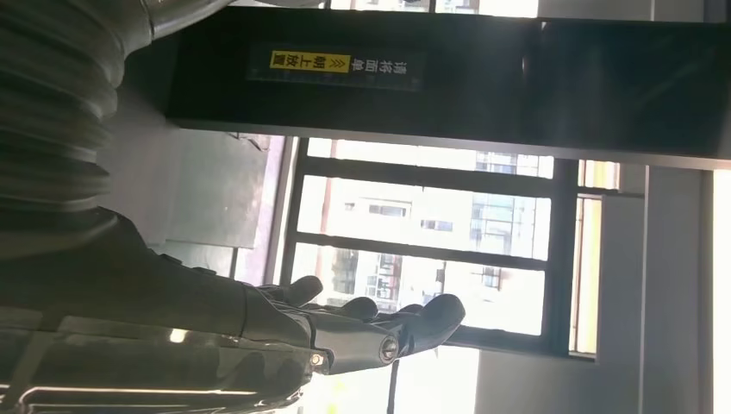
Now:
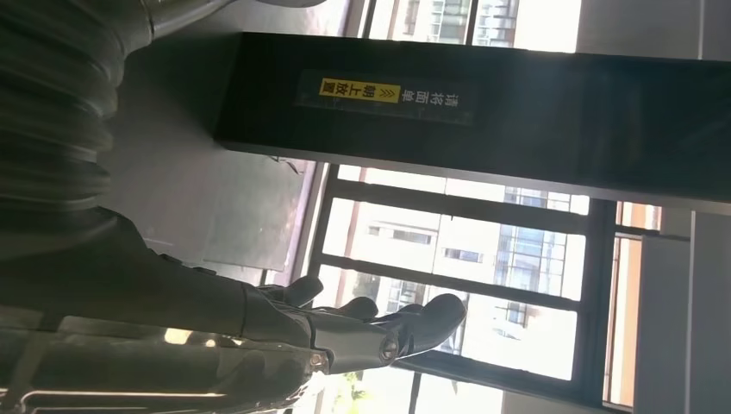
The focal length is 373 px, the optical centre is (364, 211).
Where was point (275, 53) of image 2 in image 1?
[222, 27]
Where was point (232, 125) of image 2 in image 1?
[184, 103]
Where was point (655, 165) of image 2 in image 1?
[590, 121]
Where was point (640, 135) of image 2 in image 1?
[577, 94]
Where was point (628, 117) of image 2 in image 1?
[566, 77]
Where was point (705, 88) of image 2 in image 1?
[633, 47]
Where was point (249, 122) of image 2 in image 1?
[201, 99]
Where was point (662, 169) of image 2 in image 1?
[596, 125]
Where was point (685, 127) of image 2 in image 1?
[616, 84]
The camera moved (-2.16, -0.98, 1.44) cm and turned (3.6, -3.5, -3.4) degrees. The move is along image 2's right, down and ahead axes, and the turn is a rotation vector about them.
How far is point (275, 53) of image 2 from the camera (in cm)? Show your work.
In image 1: (222, 27)
Lens distortion: small
Without the rotation = (222, 27) rotated by (-3.6, 3.5, 3.4) degrees = (261, 52)
Disparity in x = 261 - 275 = -14 px
Pixels from centre = 261 - 364 = -103 px
Depth = (focal length · move right - pixels from centre · move ahead) / disparity = (373 · (-2.16) - (-103) · 1.44) / (-14) = (-805.68 - (-148.32)) / (-14) = -657.36 / (-14) = 47.0 cm
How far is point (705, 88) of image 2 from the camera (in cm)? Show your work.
In image 1: (633, 47)
Lens distortion: small
Without the rotation = (633, 47) rotated by (-3.6, 3.5, 3.4) degrees = (671, 84)
Disparity in x = 671 - 705 = -34 px
Pixels from centre = 671 - 364 = 307 px
Depth = (focal length · move right - pixels from centre · move ahead) / disparity = (373 · (-2.16) - 307 · 1.44) / (-34) = (-805.68 - 442.08) / (-34) = -1247.76 / (-34) = 36.7 cm
